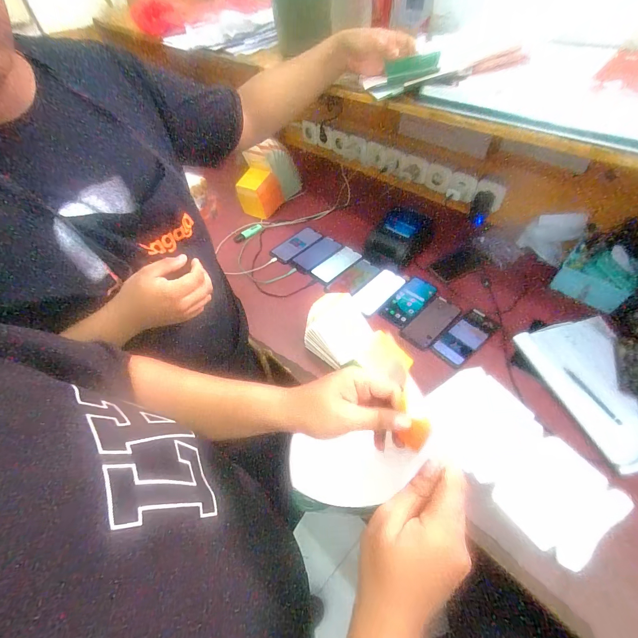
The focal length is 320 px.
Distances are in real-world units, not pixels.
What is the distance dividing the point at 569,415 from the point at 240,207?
3.599 ft

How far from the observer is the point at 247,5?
46.53 inches

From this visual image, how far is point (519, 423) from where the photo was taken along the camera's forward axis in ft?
2.09

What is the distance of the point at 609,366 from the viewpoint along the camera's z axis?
69.0 cm

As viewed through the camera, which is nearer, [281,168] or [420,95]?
[420,95]

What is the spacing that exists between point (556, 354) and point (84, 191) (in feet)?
3.02

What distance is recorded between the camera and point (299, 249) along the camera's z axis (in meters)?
1.01

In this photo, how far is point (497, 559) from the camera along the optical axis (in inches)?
19.89

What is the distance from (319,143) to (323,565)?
1.57 m

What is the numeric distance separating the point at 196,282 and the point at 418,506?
38.5 centimetres

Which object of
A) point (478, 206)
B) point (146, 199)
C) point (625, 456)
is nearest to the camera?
point (146, 199)

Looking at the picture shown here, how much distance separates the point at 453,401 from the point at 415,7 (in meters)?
0.99

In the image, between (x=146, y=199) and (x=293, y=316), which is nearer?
(x=146, y=199)

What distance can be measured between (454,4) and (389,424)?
105.7 centimetres

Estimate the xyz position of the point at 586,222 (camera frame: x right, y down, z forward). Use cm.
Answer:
(67.9, -24.6, 81.6)

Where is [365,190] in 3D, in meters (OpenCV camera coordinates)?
(0.172, -0.477, 1.188)

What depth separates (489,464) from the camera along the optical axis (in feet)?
1.90

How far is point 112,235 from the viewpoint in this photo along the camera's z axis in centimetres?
45.0

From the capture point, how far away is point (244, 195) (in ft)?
3.59

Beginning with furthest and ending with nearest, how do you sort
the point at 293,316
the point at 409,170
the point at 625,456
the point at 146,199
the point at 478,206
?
the point at 409,170
the point at 478,206
the point at 293,316
the point at 625,456
the point at 146,199

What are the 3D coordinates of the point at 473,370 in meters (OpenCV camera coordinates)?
(0.344, 0.114, 0.714)

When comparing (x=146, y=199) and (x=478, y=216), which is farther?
(x=478, y=216)

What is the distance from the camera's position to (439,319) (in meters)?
0.79
